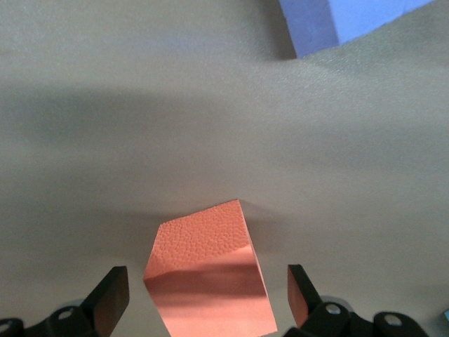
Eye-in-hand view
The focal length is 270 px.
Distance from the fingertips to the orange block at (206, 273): 28 millimeters.
